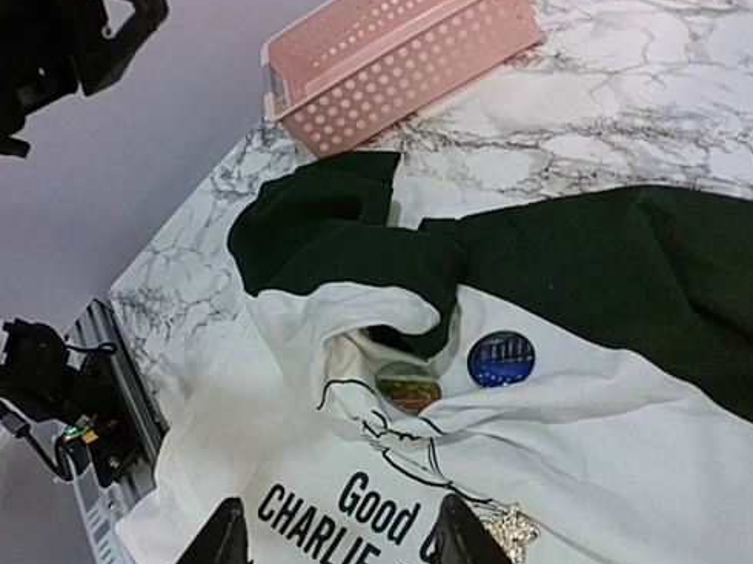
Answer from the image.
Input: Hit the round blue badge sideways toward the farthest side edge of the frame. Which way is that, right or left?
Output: Left
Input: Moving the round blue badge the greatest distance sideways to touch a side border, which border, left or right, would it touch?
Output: Left
